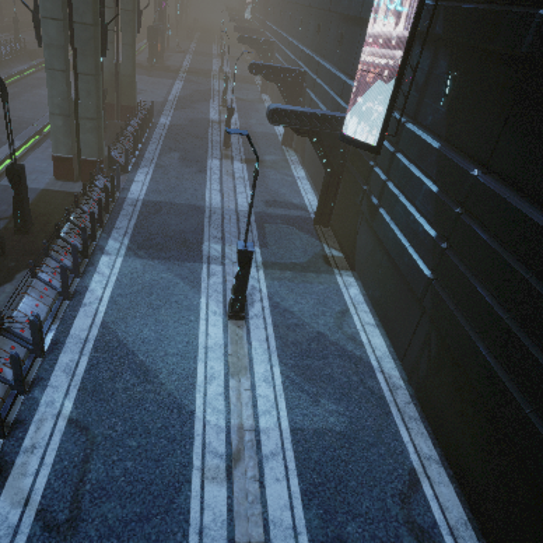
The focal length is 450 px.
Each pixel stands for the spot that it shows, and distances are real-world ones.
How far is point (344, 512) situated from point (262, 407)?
301cm

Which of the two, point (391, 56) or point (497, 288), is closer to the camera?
point (497, 288)

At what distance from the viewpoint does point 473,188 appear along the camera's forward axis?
10197 mm

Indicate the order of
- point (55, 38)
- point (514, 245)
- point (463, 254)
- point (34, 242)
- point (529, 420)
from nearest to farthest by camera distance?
point (529, 420), point (514, 245), point (463, 254), point (34, 242), point (55, 38)

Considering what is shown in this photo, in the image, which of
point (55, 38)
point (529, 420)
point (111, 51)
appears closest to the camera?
point (529, 420)

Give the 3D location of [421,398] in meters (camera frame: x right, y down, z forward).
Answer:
(3.95, 3.34, 11.97)

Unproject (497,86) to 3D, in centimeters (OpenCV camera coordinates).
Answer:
(495, -408, 1004)

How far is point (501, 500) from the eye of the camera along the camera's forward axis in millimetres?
8802

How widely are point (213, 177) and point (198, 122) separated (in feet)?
35.3

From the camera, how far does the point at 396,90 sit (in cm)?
1381

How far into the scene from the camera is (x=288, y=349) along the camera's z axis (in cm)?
1306

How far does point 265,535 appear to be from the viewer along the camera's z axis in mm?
8464

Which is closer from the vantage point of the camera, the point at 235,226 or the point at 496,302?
the point at 496,302

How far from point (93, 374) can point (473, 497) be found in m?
9.09

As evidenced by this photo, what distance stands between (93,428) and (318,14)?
26905 millimetres

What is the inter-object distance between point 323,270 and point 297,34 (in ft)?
78.8

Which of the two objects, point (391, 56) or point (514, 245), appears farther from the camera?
point (391, 56)

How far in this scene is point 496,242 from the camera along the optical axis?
30.8 ft

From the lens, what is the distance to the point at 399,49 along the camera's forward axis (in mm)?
15293

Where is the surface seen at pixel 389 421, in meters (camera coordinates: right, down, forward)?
(2.96, 3.78, 11.38)

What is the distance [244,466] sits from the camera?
9.56m

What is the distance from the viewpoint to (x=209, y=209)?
20.3m

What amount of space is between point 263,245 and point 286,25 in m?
29.1
